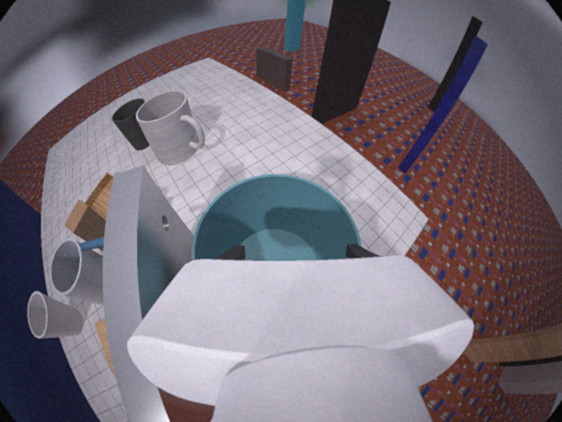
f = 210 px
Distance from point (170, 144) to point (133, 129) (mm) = 102
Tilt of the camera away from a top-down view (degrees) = 29
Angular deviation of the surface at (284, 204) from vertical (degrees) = 11
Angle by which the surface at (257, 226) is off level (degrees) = 73
